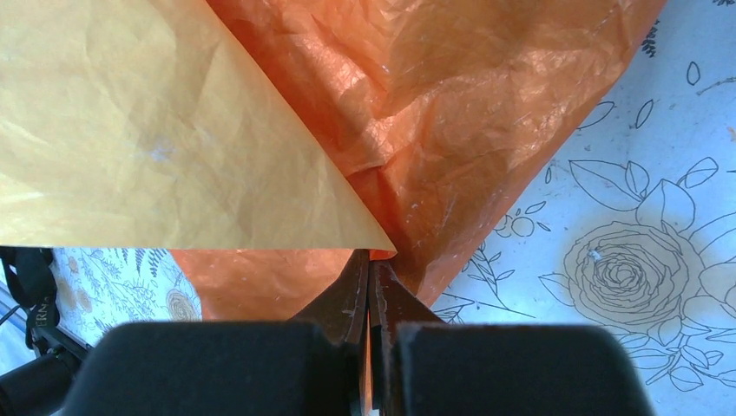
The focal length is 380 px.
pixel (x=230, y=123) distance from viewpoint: 5.2in
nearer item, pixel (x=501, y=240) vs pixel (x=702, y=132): Pixel (x=702, y=132)
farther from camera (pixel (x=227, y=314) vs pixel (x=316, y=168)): Pixel (x=227, y=314)
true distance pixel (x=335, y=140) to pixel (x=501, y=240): 3.0in
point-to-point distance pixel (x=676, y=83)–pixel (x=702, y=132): 0.7in
